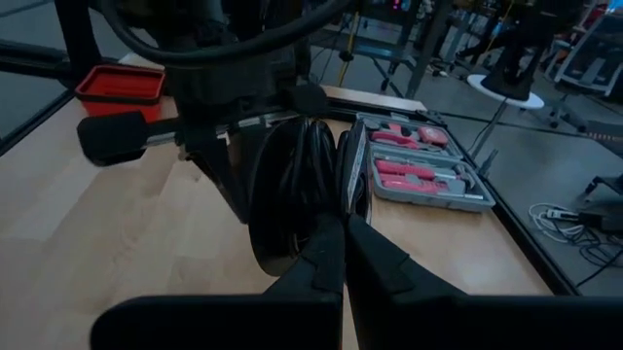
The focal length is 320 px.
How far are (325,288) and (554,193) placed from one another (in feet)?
9.02

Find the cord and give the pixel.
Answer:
(317, 160)

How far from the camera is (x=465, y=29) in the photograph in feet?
12.32

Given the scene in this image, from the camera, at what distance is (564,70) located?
3.29 metres

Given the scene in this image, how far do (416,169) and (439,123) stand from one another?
235mm

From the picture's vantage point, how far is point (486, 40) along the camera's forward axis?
3.61 m

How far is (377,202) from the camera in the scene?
48.1cm

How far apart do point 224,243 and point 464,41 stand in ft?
14.30

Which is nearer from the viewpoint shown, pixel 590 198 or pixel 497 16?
pixel 590 198

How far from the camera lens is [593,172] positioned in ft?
8.64

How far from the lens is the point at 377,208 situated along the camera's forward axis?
0.47 m

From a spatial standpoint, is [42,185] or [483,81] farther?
[483,81]

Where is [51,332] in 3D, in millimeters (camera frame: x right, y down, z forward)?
(-215, 128, 257)

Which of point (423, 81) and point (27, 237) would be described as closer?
point (27, 237)

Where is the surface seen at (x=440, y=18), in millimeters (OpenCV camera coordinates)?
(1049, -1306, 2609)

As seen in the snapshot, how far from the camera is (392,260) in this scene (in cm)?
7.2

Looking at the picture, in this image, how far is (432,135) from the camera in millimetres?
650

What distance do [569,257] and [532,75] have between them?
1001 mm
